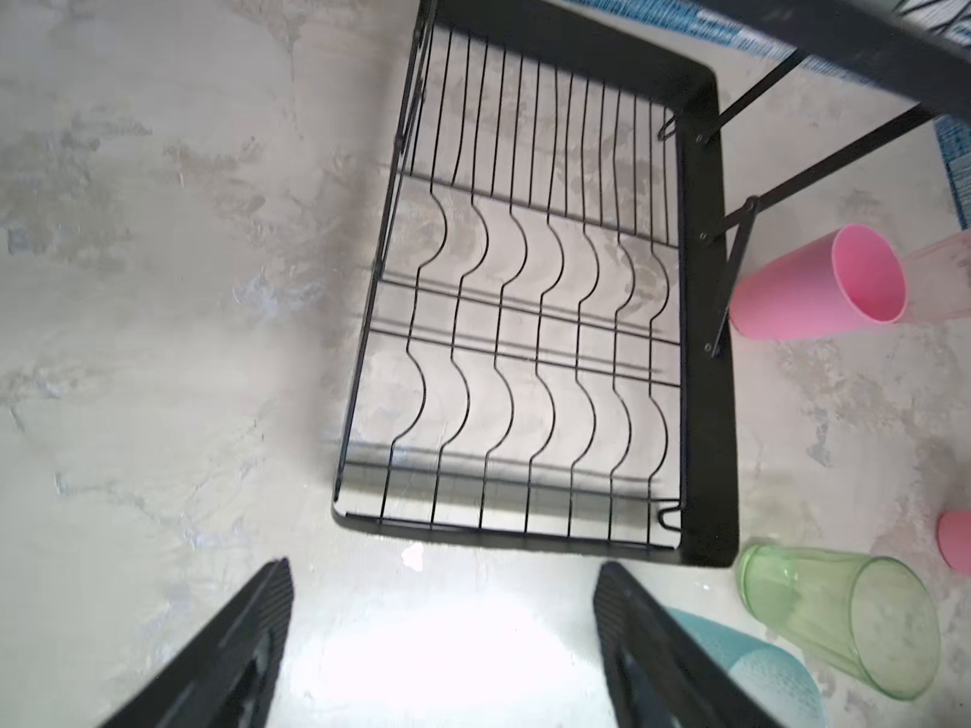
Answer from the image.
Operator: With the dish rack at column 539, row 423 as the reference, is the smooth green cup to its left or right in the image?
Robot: right
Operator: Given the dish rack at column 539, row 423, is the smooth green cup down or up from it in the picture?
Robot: down
